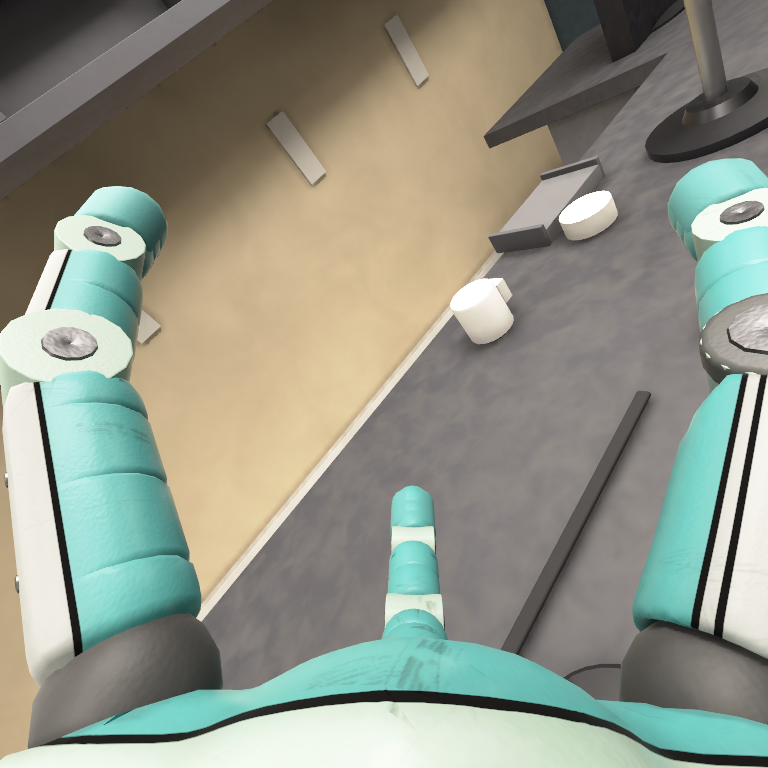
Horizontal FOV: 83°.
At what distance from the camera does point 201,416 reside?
1.839 m

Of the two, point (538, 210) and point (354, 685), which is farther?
point (538, 210)

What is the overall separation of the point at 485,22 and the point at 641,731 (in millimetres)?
3084

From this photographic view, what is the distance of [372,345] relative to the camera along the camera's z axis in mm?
2246

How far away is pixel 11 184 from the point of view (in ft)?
3.938

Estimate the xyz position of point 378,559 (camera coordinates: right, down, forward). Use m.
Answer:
(-0.008, 0.252, 0.616)

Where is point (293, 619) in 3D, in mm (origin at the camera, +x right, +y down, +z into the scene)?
(-134, 348, 636)

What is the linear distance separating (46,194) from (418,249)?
158.4 cm

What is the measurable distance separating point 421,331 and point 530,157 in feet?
4.375

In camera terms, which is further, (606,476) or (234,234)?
(234,234)

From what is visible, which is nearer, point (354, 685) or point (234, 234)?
point (354, 685)

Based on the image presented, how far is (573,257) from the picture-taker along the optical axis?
33.04 inches

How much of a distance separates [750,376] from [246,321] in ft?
6.416

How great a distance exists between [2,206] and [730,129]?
1.984 metres

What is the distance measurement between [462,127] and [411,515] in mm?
2655

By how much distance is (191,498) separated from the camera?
1866mm

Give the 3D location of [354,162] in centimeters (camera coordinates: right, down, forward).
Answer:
(-14.0, -105.3, 204.4)

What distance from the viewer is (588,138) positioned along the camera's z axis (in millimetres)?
1640

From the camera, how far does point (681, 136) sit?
85.4cm

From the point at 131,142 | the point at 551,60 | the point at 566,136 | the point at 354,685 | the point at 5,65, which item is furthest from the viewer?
the point at 551,60

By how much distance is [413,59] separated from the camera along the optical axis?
211.6 cm

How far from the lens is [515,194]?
8.653ft

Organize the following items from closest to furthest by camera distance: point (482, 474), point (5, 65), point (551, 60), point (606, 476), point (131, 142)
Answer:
point (606, 476) < point (482, 474) < point (5, 65) < point (131, 142) < point (551, 60)
